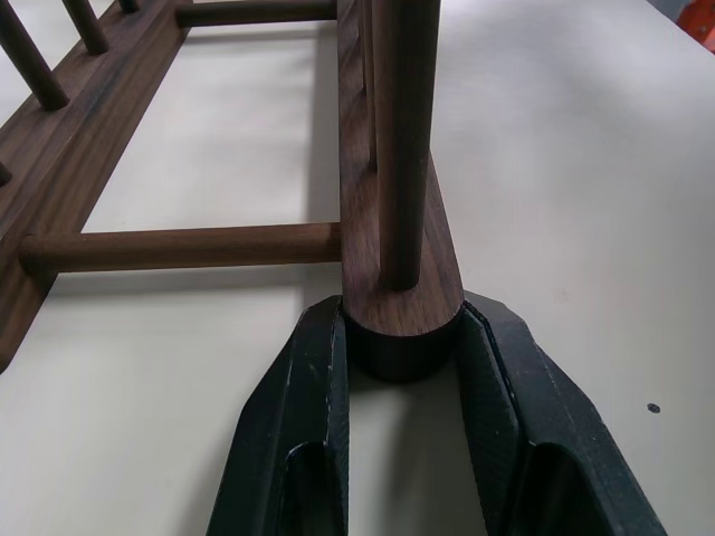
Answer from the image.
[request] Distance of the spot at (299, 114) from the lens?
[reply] 17.5 cm
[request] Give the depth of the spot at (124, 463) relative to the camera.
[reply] 9.2 cm
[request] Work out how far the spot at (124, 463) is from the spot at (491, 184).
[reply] 12.4 cm
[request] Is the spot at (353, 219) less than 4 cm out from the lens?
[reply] no
